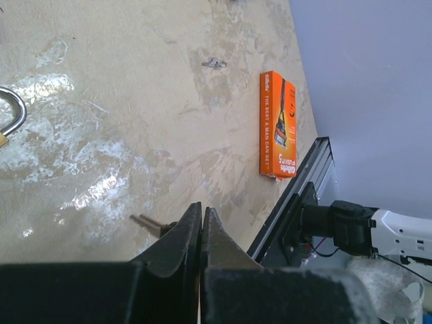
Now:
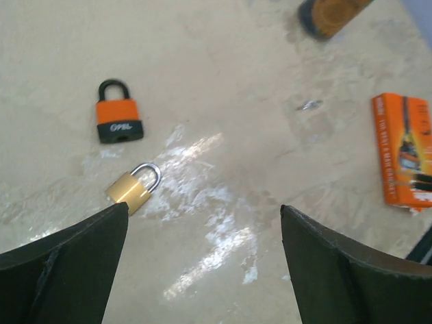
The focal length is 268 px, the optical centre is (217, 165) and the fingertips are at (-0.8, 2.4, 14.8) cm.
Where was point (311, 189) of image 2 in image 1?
[208, 154]
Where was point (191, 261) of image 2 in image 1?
[69, 239]
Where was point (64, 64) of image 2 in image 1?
out of view
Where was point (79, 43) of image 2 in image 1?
out of view
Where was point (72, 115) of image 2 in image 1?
out of view
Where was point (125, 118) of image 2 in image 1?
out of view
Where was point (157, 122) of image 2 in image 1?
[20, 24]
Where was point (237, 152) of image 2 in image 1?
[138, 99]
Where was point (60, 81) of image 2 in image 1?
out of view
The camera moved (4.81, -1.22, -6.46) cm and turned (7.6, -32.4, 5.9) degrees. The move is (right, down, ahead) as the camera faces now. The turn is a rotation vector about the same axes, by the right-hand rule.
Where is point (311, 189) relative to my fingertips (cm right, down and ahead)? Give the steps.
Match in image 1: (208, 154)
Lens distortion: small
Without the rotation = (208, 154) rotated by (-7.6, 32.4, -5.9) degrees = (376, 184)
Parallax in x = 376 - 311 = 65 px
Pixels from centre = 376 - 217 = 159 px
Depth = (focal length * move right - pixels from centre * move ahead) / parallax = (268 * 4.81 - 159 * (-6.46)) / 65 = (1289.08 - (-1027.14)) / 65 = 2316.22 / 65 = 35.6 cm
Right of the camera = (x - centre x) * depth / focal length = (311 - 217) * 35.6 / 268 = 12.5 cm
Down from the camera = (y - centre y) * depth / focal length = (189 - 165) * 35.6 / 268 = 3.2 cm
Offset = (right, down, depth) - fingertips = (12.5, 3.2, 35.6) - (-0.8, 2.4, 14.8) = (13.3, 0.8, 20.8) cm
Between the fingers? no
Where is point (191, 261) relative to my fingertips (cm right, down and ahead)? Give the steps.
Match in image 1: (69, 239)
Lens distortion: small
Without the rotation = (69, 239) rotated by (-7.6, 32.4, -5.9) degrees = (240, 274)
Parallax in x = 240 - 191 = 49 px
Pixels from centre = 240 - 217 = 23 px
Depth = (focal length * move right - pixels from centre * move ahead) / parallax = (268 * 4.81 - 23 * (-6.46)) / 49 = (1289.08 - (-148.58)) / 49 = 1437.66 / 49 = 29.3 cm
Right of the camera = (x - centre x) * depth / focal length = (191 - 217) * 29.3 / 268 = -2.8 cm
Down from the camera = (y - centre y) * depth / focal length = (261 - 165) * 29.3 / 268 = 10.5 cm
Offset = (right, down, depth) - fingertips = (-2.8, 10.5, 29.3) - (-0.8, 2.4, 14.8) = (-2.0, 8.1, 14.5) cm
Between the fingers? no
